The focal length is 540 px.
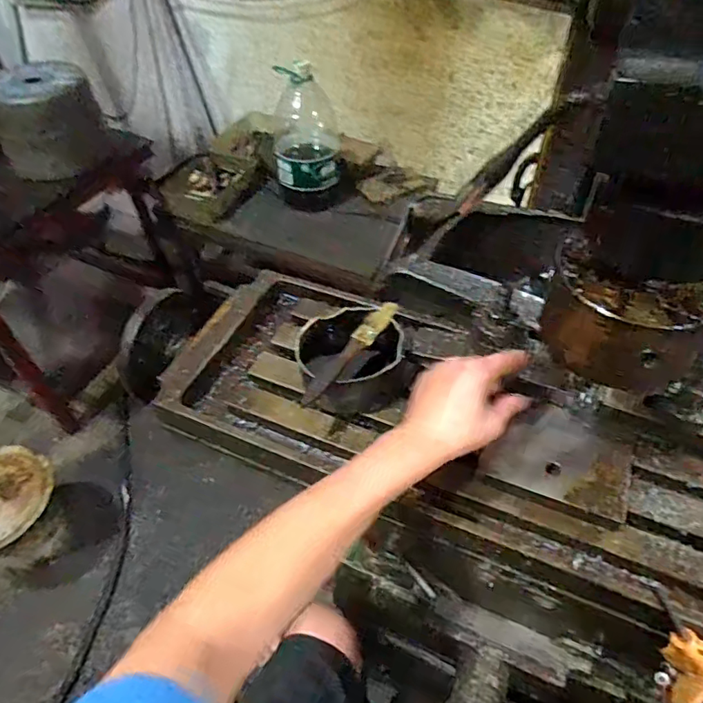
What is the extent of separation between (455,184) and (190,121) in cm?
112.5

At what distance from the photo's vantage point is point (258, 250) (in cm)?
175.3

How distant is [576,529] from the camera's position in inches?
18.39

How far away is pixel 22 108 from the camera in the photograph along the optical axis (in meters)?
1.21

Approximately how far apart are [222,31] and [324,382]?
5.835 feet

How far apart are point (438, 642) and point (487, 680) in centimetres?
6.2

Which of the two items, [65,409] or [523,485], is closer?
[523,485]

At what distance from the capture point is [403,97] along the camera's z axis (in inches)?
65.20

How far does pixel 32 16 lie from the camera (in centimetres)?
194.8

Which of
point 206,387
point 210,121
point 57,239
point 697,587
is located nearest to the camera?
point 697,587

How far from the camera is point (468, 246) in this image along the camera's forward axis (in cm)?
86.6

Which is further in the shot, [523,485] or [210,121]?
[210,121]

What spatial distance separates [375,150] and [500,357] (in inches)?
52.19

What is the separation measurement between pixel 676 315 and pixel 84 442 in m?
1.55

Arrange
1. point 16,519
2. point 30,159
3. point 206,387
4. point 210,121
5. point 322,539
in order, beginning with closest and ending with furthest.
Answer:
point 322,539 → point 206,387 → point 16,519 → point 30,159 → point 210,121

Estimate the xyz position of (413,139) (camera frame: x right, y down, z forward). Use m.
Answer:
(0.201, -0.689, 1.751)

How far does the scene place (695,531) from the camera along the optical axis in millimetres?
465

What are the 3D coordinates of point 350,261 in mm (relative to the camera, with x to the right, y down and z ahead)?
(-3, -294, 1756)

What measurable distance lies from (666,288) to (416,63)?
4.668 feet

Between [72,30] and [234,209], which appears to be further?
[72,30]

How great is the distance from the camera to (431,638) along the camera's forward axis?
2.003ft

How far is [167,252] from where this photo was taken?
1.78 metres

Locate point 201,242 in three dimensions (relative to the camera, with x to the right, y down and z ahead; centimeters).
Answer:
(-49.8, -36.0, 178.3)
